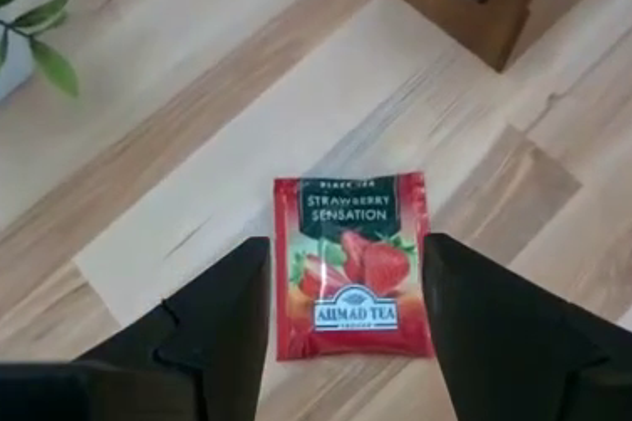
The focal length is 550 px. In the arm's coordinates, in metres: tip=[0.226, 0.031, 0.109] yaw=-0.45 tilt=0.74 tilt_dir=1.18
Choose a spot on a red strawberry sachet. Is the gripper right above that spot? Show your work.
Red strawberry sachet: pixel (351, 269)
Where the gripper would land: (341, 325)
Error right in the image ≈ 0.004 m
Error up in the image ≈ 0.023 m
Image right, in the arm's axes = (cos(yaw), sin(yaw)) = (cos(-0.45), sin(-0.45)) = (0.900, -0.435)
Image up, in the arm's axes = (-sin(yaw), cos(yaw)) = (0.435, 0.900)
Move = error right · image right + error up · image up = 0.004 · (0.900, -0.435) + 0.023 · (0.435, 0.900) = (0.014, 0.019) m
Goal = tip + move = (0.226, 0.031) + (0.014, 0.019) = (0.240, 0.050) m
Distance to move = √(0.014² + 0.019²) = 0.024 m
Lined up (within 0.02 m)? 0.024 ≥ 0.02, so no
